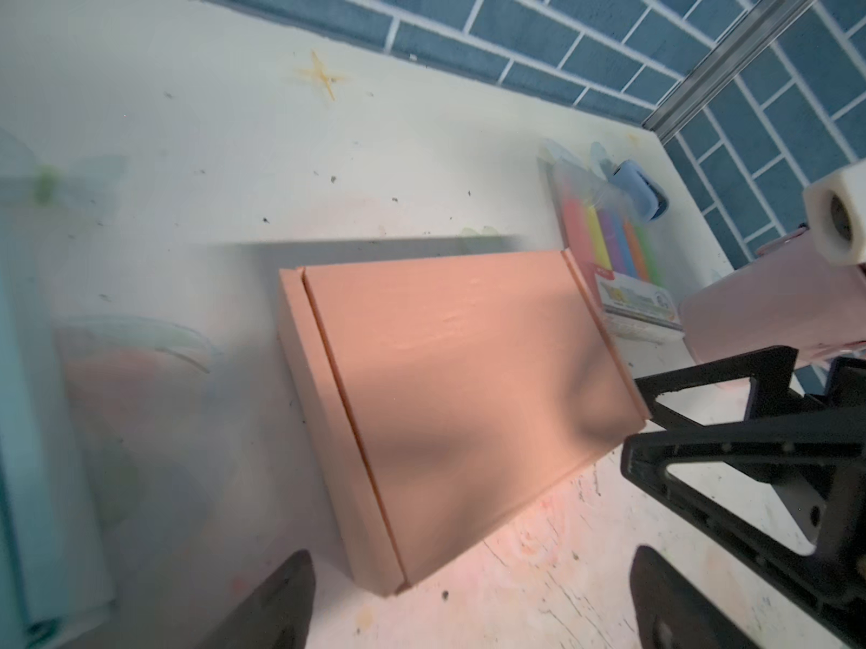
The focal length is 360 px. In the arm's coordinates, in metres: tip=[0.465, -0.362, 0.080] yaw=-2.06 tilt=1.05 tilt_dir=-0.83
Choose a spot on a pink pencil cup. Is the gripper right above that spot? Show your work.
Pink pencil cup: pixel (780, 315)
Going straight down, the gripper lands at: (426, 566)
Error right in the picture ≈ 0.262 m
Error up in the picture ≈ 0.150 m
Picture right, in the arm's axes = (cos(yaw), sin(yaw)) = (cos(-2.06), sin(-2.06)) = (-0.470, -0.883)
Picture up, in the arm's axes = (-sin(yaw), cos(yaw)) = (0.883, -0.470)
Move = error right · picture right + error up · picture up = 0.262 · (-0.470, -0.883) + 0.150 · (0.883, -0.470) = (0.009, -0.302) m
New position = tip + move = (0.465, -0.362) + (0.009, -0.302) = (0.474, -0.664) m
Length of the move = √(0.009² + (-0.302)²) = 0.302 m
Lined up (within 0.02 m)? 0.302 ≥ 0.02, so no
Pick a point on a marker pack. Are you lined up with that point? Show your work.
Marker pack: pixel (617, 252)
Going straight down, the gripper lands at: (426, 566)
Error right in the picture ≈ 0.163 m
Error up in the picture ≈ 0.203 m
Picture right, in the arm's axes = (cos(yaw), sin(yaw)) = (cos(-2.06), sin(-2.06)) = (-0.470, -0.883)
Picture up, in the arm's axes = (-sin(yaw), cos(yaw)) = (0.883, -0.470)
Move = error right · picture right + error up · picture up = 0.163 · (-0.470, -0.883) + 0.203 · (0.883, -0.470) = (0.103, -0.239) m
New position = tip + move = (0.465, -0.362) + (0.103, -0.239) = (0.568, -0.601) m
Length of the move = √(0.103² + (-0.239)²) = 0.260 m
Lined up (within 0.02 m)? 0.260 ≥ 0.02, so no
